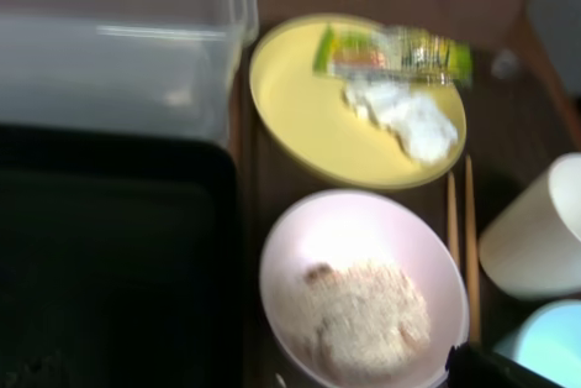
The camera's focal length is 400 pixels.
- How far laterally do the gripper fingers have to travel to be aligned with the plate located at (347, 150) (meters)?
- right by 0.073 m
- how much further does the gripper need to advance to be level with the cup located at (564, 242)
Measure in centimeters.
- 12.2 cm
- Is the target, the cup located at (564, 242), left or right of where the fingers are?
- right
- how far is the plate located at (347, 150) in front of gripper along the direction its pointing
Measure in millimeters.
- 244 mm
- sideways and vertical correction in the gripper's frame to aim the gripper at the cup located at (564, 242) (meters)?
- right by 0.171 m / down by 0.034 m
